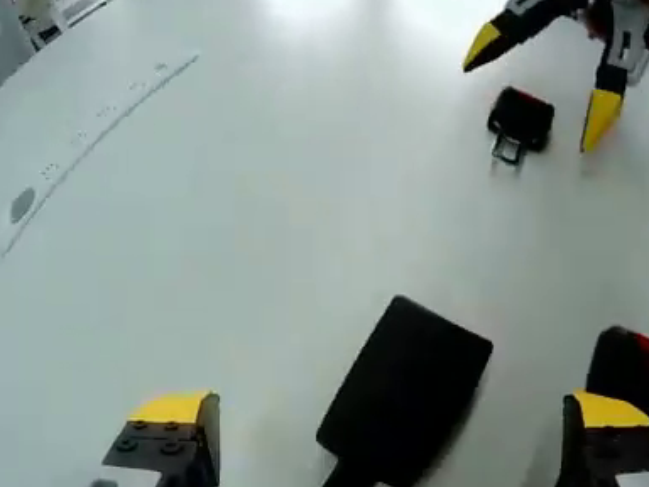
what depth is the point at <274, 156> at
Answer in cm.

Maybe 24.7cm.

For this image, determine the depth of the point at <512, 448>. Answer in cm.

I'd say 13.5cm.

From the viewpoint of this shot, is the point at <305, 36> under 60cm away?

yes

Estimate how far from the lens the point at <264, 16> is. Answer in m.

0.398m or so.

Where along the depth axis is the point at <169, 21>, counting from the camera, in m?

Estimated at 0.431m.

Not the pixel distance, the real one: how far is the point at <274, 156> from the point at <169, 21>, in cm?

Approximately 38.9cm.

